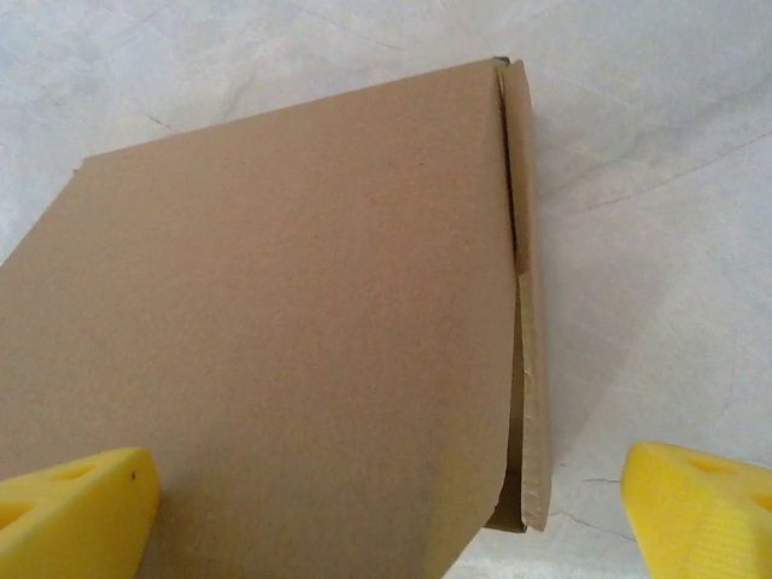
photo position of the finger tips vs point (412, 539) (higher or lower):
higher
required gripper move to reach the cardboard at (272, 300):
left 2.9 cm; up 1.6 cm; forward 4.0 cm
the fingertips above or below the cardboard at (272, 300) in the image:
below
